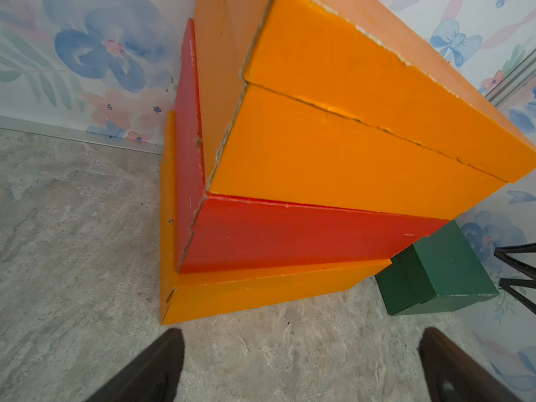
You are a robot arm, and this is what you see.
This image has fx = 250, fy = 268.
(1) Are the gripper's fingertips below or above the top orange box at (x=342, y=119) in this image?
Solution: below
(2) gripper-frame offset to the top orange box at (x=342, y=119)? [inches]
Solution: right: 0.9 inches, then up: 2.4 inches, then forward: 3.3 inches
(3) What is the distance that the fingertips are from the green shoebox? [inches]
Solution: 17.6 inches
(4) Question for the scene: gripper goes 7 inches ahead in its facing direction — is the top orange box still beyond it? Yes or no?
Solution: no
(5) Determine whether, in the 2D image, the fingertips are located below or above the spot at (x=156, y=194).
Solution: below
